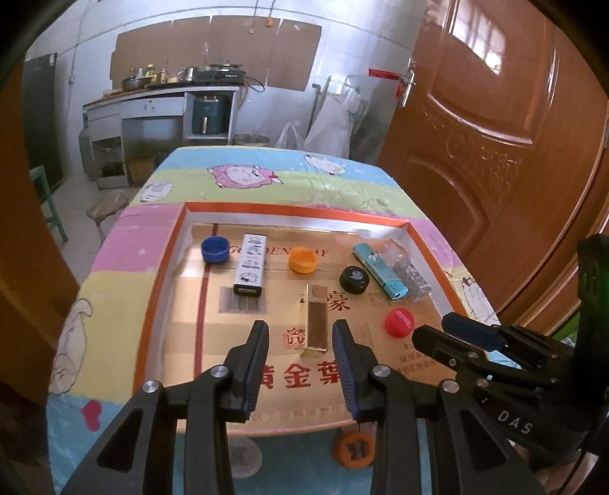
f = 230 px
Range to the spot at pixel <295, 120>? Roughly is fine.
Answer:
66 inches
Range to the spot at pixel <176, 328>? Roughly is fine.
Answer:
7 inches
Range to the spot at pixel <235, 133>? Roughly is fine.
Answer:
65 inches
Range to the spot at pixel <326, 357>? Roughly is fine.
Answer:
7 inches
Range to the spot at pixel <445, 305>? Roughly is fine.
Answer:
9 inches
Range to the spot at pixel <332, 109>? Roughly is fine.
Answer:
47 inches
